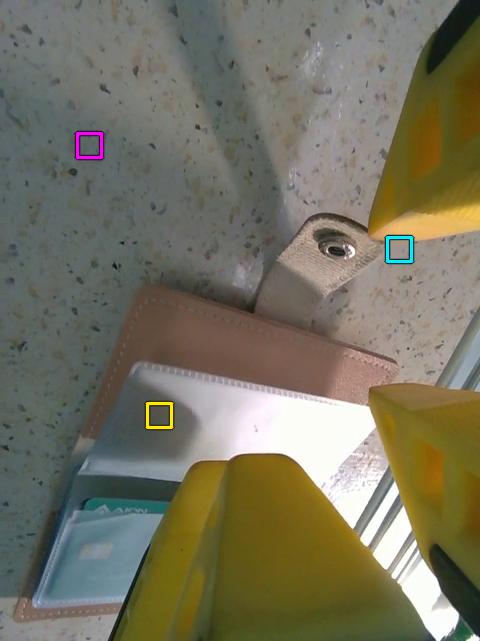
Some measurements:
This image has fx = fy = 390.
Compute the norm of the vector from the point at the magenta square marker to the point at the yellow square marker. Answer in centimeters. 8.3
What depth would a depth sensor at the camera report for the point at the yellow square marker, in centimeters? 13.0
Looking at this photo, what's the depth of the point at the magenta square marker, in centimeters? 10.1
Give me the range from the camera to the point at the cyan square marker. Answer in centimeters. 14.6
